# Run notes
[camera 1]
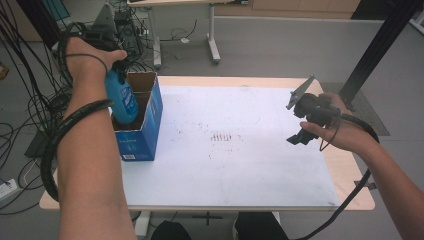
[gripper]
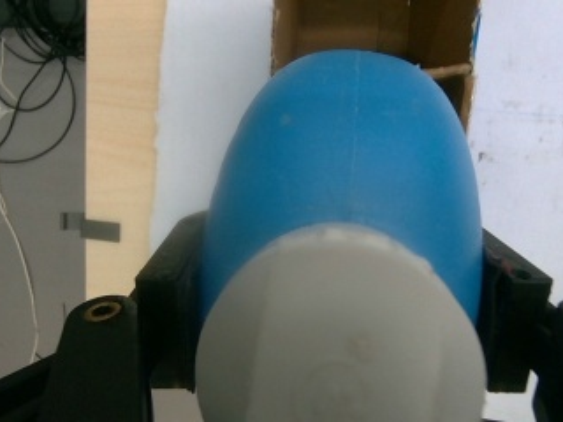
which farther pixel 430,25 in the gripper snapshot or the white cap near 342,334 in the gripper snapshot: Pixel 430,25 in the gripper snapshot.
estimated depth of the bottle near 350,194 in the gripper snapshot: 6.8 cm.
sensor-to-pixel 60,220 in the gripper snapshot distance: 103.2 cm.
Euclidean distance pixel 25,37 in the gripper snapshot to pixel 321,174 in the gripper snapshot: 117.4 cm.
